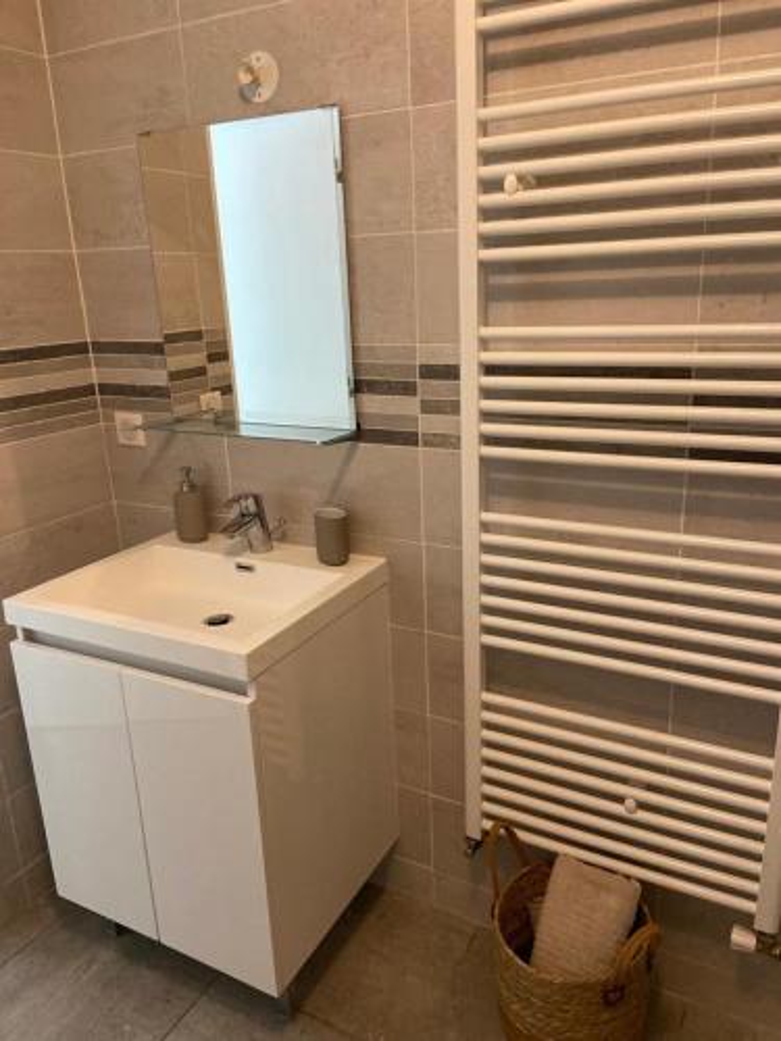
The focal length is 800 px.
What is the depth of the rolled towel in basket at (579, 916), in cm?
147.0
